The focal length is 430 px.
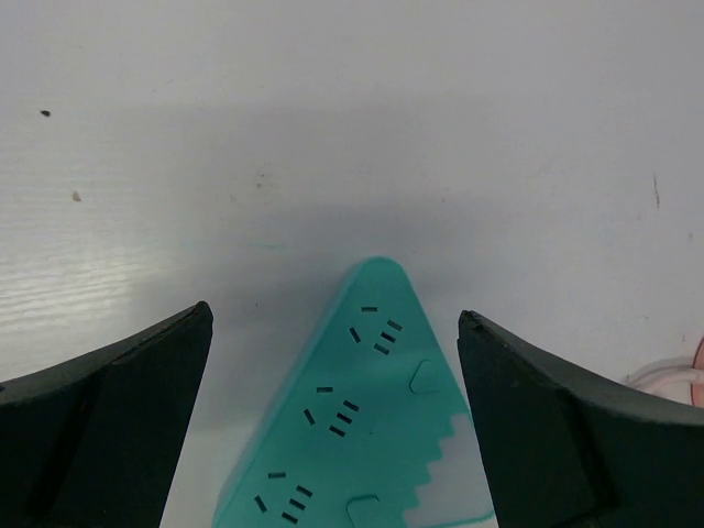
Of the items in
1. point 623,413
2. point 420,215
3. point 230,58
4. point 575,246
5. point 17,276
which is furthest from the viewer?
point 575,246

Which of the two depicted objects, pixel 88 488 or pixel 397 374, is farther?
pixel 397 374

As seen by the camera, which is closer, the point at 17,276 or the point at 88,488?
the point at 88,488

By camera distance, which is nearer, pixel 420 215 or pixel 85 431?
pixel 85 431

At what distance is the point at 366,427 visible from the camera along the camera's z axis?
7.58 inches

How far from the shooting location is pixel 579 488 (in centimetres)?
7.2

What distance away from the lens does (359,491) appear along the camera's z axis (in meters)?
0.189

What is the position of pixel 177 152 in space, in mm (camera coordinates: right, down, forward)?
(-81, -54, 201)

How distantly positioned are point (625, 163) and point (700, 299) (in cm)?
12.3

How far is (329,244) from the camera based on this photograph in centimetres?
22.5

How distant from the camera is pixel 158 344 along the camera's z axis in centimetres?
10.9

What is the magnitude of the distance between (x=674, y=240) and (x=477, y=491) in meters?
0.243

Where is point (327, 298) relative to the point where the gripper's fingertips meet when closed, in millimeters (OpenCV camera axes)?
(-6, -1, 76)

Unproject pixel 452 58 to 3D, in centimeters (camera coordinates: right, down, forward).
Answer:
(5.9, -12.1, 24.8)

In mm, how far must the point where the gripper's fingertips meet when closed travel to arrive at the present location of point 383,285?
56

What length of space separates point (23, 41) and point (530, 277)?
28.5 centimetres

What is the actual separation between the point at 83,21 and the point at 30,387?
0.181m

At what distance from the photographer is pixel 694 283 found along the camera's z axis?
31.7 centimetres

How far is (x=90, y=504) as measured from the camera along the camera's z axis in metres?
0.082

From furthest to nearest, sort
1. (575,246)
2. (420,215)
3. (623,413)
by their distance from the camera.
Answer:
(575,246) → (420,215) → (623,413)

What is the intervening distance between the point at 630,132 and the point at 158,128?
0.986ft

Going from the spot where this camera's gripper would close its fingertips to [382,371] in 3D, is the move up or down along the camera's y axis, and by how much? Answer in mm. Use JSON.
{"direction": "down", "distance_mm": 30}

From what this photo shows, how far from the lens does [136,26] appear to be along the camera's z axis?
0.640 ft

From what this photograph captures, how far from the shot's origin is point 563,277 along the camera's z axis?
0.276 meters

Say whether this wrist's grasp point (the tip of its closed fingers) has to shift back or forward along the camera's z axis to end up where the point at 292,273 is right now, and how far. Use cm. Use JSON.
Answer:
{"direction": "forward", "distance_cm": 7.0}

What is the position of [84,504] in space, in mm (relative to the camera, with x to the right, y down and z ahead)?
(-50, 45, 80)

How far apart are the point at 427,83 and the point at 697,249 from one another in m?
0.245
